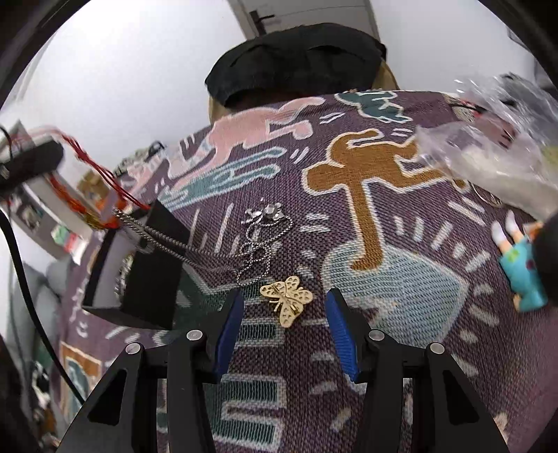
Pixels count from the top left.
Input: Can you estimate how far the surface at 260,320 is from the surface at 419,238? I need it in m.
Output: I'd say 0.137 metres.
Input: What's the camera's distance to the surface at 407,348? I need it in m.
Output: I'd estimate 0.068 metres.
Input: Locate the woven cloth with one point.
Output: 401,286
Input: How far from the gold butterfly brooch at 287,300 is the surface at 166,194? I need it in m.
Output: Straight line: 0.276 metres.
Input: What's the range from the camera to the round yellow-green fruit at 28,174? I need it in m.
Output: I don't see a round yellow-green fruit.
